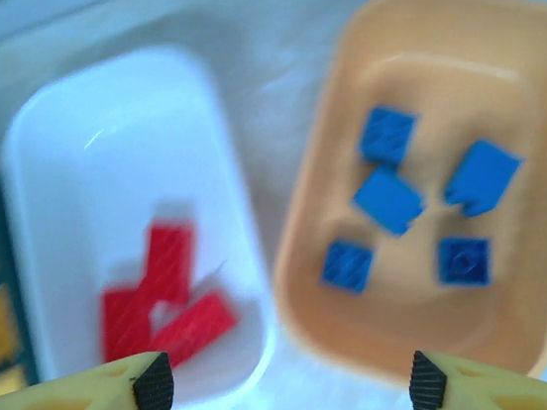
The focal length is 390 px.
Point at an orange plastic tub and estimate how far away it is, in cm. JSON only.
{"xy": [506, 70], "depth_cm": 28.5}
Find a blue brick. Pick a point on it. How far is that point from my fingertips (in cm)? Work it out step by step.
Where the fingertips would meet: pixel (293, 371), depth ≈ 9.3 cm
Blue brick: pixel (483, 175), depth ≈ 25.7 cm
Ahead = object depth − fingertip depth = 25.7 − 9.3 = 16.4 cm
Right of the fingertips ≈ 12.7 cm
Down from the fingertips ≈ -6.7 cm
Total distance = √(ahead² + right² + down²) = √(16.4² + 12.7² + (-6.7)²) = 21.8 cm
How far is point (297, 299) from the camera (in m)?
0.266
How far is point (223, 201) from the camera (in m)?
0.317
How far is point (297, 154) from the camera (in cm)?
31.4
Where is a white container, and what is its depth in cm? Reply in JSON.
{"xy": [122, 143], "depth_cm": 33.2}
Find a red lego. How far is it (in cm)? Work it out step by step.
Location: (207, 319)
Edge pixels: (180, 314), (203, 347)
Size in pixels = √((203 − 180)² + (347 − 314)²) = 40 px
True size ≈ 3.0 cm
Depth = focal length × true size ÷ size in pixels = 390 × 3.0 ÷ 40 = 29.2 cm
